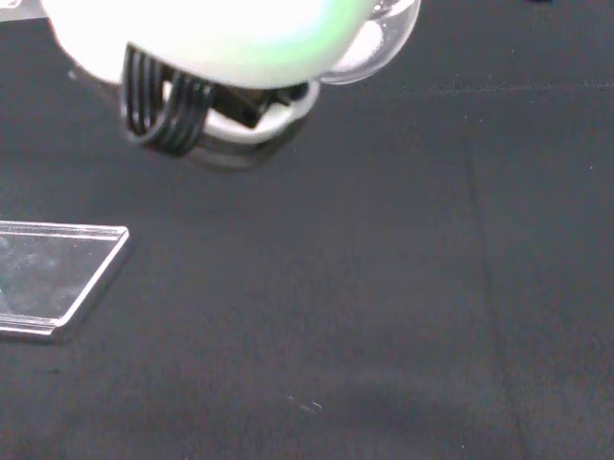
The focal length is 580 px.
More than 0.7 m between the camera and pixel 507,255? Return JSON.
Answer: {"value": false}
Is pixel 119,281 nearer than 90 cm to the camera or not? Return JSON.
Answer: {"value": true}
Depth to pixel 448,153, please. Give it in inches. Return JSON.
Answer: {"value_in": 18.7}
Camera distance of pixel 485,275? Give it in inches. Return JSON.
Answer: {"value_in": 14.2}
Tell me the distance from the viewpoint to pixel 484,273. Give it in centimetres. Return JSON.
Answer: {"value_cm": 36.3}
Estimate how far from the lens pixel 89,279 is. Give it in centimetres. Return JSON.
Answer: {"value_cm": 39.1}
